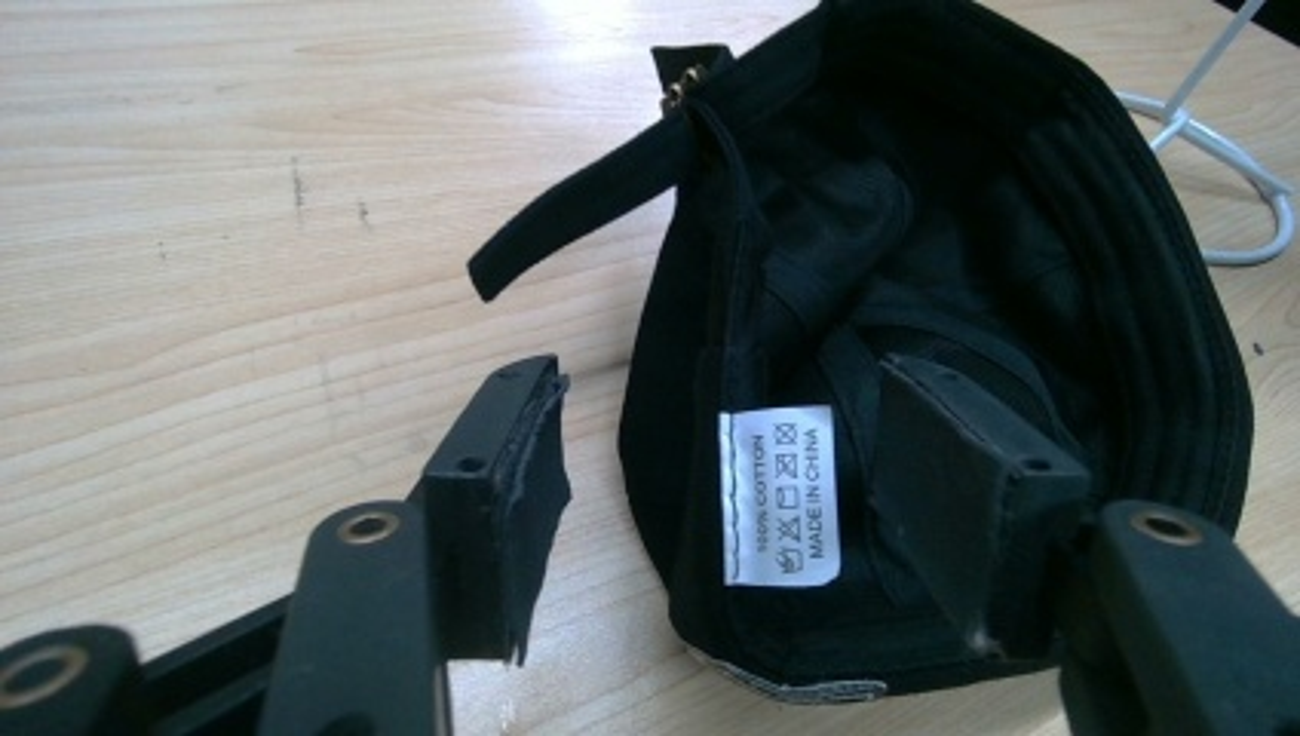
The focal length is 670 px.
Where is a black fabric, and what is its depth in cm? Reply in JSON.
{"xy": [927, 216], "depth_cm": 22.3}
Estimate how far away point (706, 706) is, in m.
0.154
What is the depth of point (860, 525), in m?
0.167
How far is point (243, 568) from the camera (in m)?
0.158
